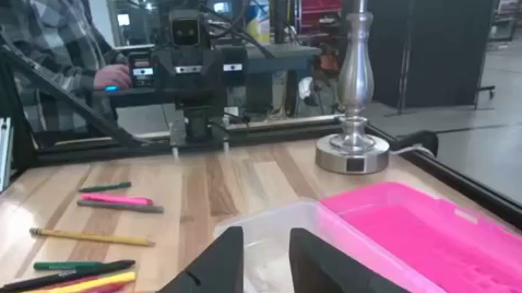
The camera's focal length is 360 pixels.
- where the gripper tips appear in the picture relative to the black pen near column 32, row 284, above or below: above
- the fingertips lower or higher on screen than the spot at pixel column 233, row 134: lower
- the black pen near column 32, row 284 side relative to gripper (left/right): left
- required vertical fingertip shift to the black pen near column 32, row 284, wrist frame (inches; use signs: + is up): -7.1
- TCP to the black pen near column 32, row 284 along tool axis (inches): 8.5
